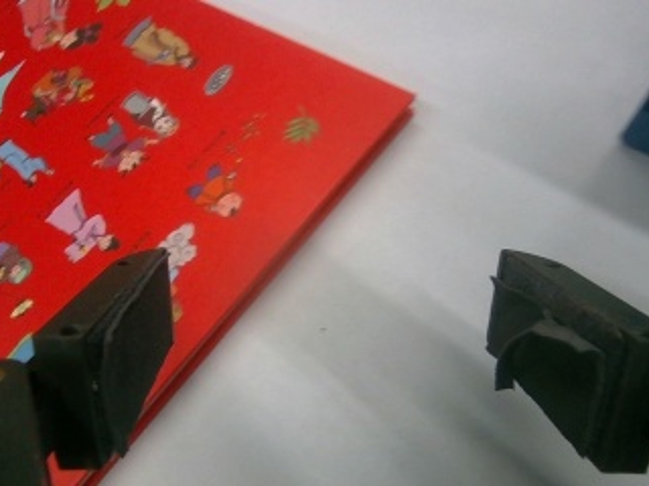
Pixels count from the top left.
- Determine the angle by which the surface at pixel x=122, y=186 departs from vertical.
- 89 deg
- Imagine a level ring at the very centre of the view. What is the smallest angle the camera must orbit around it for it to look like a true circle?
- 26 deg
